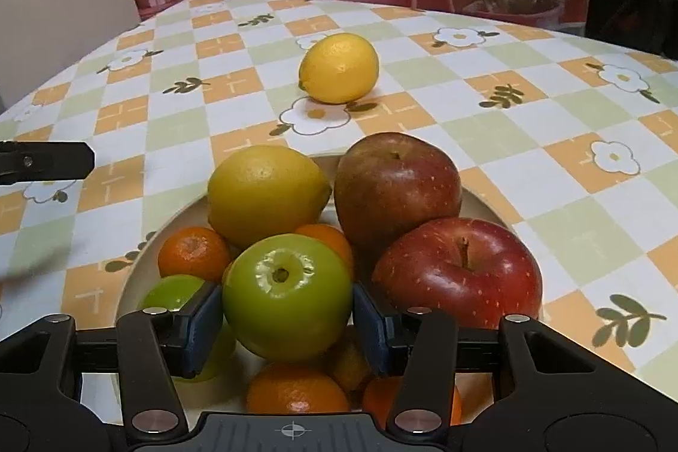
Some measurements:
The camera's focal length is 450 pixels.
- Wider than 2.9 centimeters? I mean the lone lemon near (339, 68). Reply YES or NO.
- YES
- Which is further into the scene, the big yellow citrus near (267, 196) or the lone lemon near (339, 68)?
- The lone lemon
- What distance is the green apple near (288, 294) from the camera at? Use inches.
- Roughly 4.9 inches
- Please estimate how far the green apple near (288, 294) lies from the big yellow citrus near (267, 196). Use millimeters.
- Roughly 90 millimeters
